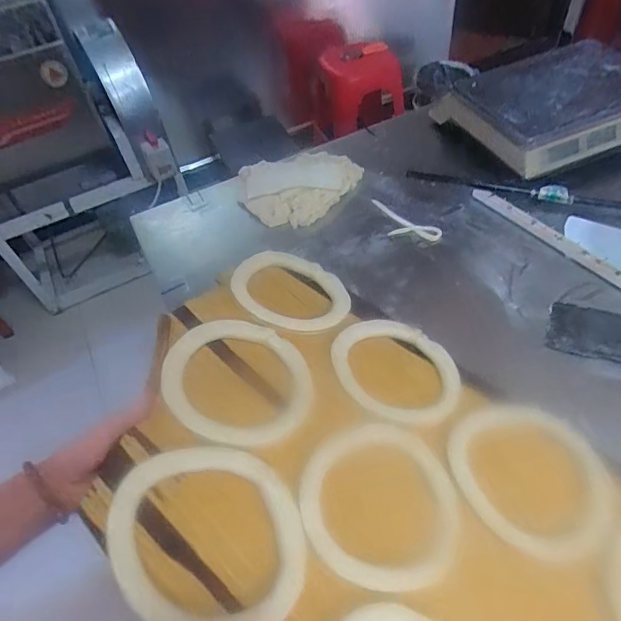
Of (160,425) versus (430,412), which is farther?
(430,412)

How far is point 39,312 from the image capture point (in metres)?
1.91

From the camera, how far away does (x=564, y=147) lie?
795mm

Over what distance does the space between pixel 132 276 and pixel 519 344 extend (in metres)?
1.78

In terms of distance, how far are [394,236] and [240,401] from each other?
448mm

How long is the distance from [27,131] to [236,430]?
1327 millimetres

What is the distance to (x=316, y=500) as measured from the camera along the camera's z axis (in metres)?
0.44

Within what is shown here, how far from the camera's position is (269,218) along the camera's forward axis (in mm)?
864

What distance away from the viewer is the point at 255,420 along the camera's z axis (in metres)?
0.49

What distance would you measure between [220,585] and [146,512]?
0.09 meters

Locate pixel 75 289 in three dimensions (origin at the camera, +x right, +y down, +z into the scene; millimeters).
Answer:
(-1012, -90, 2027)

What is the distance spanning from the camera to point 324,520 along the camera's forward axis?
435 millimetres

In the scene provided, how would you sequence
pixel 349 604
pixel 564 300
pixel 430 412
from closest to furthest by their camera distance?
pixel 349 604
pixel 430 412
pixel 564 300

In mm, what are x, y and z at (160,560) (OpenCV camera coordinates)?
(-126, 210, 392)

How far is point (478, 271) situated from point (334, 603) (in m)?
0.52

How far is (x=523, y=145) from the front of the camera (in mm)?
787

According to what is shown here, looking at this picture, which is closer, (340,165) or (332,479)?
(332,479)

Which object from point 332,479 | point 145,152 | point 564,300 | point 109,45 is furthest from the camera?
point 145,152

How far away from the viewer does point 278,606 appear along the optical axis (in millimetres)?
381

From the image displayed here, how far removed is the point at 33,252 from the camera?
2028 mm

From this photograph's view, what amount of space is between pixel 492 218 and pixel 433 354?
337mm

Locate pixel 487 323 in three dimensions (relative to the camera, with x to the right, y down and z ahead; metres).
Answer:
(0.260, 0.019, 0.680)

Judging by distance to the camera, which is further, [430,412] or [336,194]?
[336,194]
